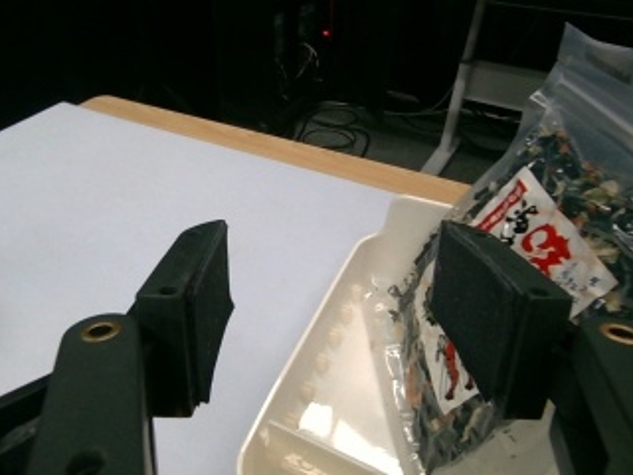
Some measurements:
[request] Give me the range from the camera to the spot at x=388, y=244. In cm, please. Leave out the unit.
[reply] 36.1
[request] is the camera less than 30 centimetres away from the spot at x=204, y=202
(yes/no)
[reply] No
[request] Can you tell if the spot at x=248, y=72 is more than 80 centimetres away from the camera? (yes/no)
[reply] Yes
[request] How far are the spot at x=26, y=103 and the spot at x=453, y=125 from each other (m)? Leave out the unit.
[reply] 1.447
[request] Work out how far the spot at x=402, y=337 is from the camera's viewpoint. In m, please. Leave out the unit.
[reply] 0.320
